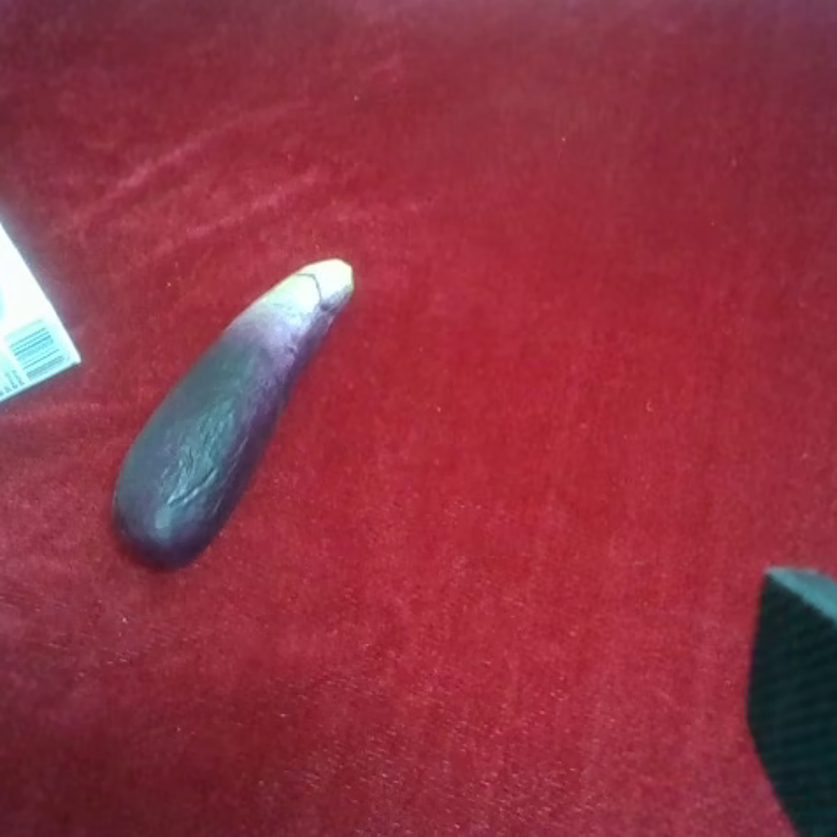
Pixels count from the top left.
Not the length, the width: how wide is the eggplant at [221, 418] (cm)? 3.9 cm
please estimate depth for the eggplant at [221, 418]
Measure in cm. 39.6 cm
